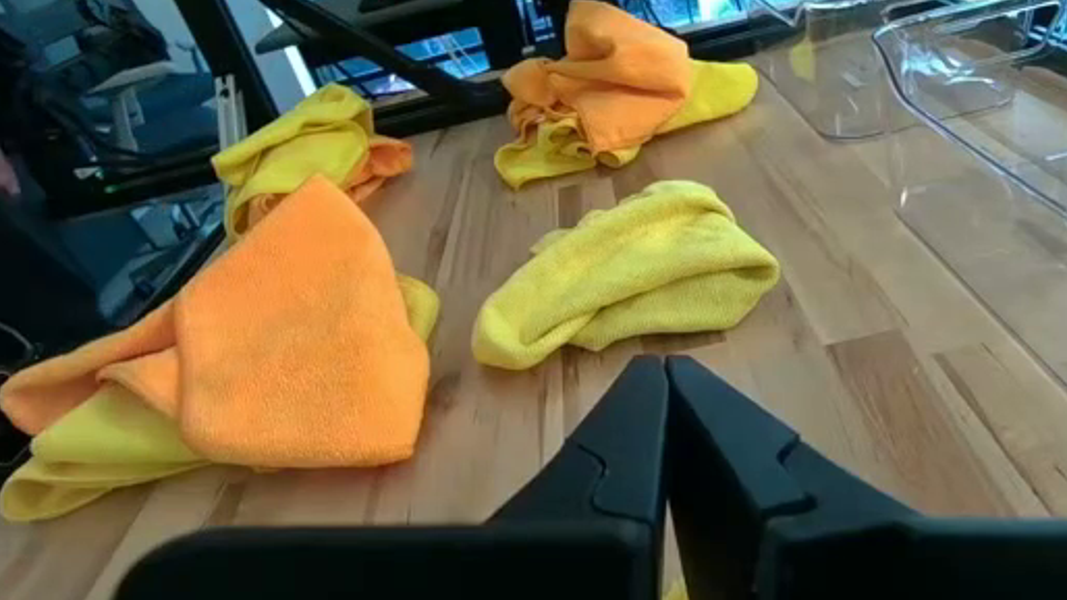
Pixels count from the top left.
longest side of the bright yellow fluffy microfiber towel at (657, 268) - 5.7 inches
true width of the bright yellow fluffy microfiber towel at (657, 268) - 2.7 inches
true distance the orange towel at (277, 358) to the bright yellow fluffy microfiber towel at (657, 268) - 7.9 inches
